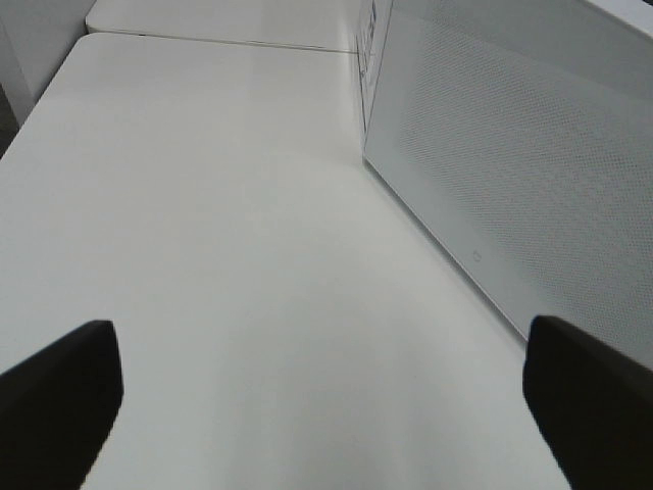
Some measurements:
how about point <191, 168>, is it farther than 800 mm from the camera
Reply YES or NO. NO
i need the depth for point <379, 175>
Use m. That's 0.528 m.
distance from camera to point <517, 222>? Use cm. It's roughly 37.2 cm from the lens.
